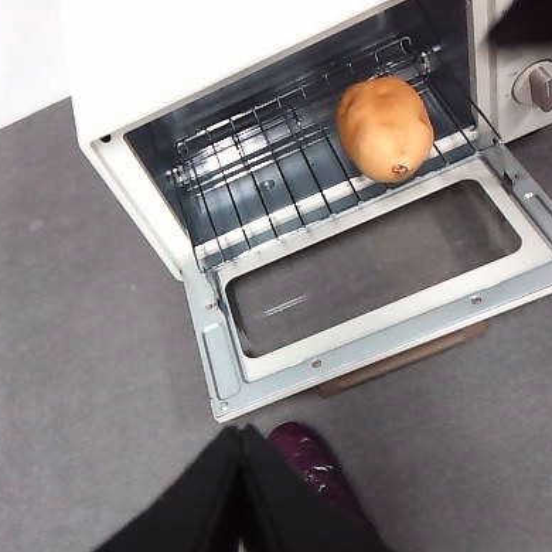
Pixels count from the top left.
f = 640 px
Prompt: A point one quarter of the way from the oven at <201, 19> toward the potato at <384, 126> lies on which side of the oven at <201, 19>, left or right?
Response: right

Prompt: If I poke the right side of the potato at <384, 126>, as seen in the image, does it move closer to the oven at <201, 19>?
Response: yes

